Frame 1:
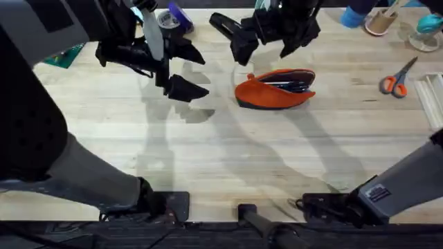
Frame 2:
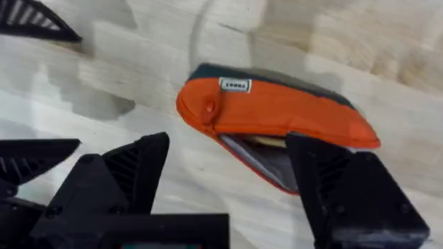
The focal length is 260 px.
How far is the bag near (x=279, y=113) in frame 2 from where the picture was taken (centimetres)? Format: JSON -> {"estimate_cm": 26.3}
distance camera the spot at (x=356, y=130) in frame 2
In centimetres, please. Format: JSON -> {"estimate_cm": 26.5}
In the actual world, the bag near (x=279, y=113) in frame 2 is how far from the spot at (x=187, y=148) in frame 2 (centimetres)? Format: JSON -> {"estimate_cm": 16.9}
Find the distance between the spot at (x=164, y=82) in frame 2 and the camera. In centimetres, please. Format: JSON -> {"estimate_cm": 34.7}
